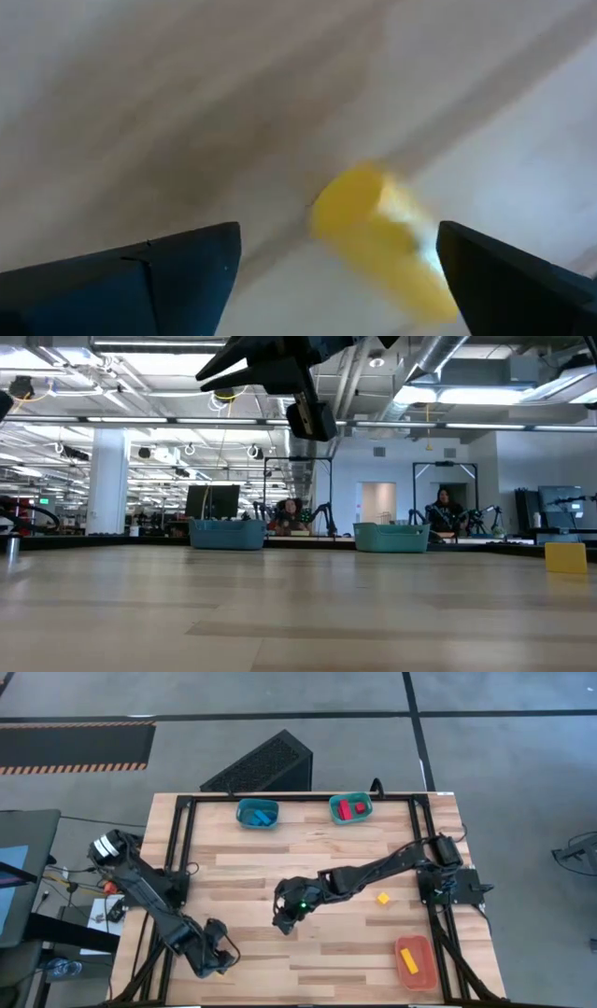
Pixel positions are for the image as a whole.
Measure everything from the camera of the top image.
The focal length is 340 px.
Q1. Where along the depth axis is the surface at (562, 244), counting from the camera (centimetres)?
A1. The surface at (562, 244) lies at roughly 16.9 cm from the camera.

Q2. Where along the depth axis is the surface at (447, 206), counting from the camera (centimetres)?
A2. The surface at (447, 206) lies at roughly 14.2 cm from the camera.

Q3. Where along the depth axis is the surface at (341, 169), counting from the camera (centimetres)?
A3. The surface at (341, 169) lies at roughly 12.4 cm from the camera.

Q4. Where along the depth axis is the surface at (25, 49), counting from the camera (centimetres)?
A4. The surface at (25, 49) lies at roughly 9.1 cm from the camera.

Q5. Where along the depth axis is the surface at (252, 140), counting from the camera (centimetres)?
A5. The surface at (252, 140) lies at roughly 11.3 cm from the camera.

